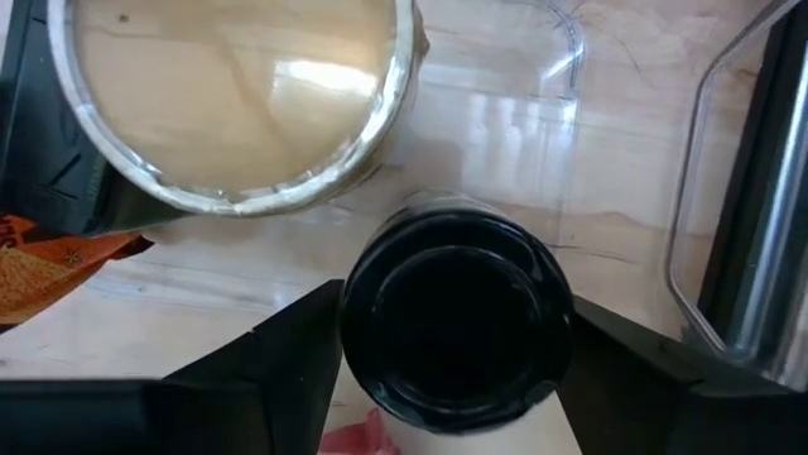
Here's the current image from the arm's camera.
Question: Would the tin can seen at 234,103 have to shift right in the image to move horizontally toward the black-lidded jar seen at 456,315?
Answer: yes

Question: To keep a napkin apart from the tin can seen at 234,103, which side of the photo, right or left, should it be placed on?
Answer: right

